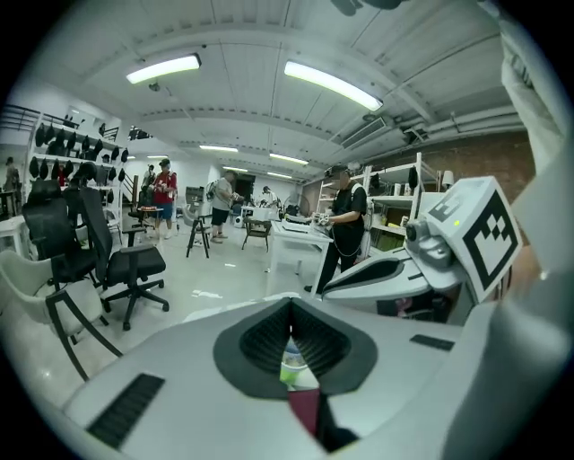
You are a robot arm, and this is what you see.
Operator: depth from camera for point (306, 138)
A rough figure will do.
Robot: 10 ft
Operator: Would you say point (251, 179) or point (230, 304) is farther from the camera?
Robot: point (251, 179)
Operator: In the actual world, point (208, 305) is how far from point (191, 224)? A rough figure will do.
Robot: 4 ft
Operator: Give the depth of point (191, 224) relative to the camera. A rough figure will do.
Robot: 6 ft
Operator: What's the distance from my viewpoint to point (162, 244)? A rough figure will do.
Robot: 7 ft
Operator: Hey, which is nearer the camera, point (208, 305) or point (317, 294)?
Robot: point (208, 305)
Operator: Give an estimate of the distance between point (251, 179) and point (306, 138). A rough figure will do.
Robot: 8 ft
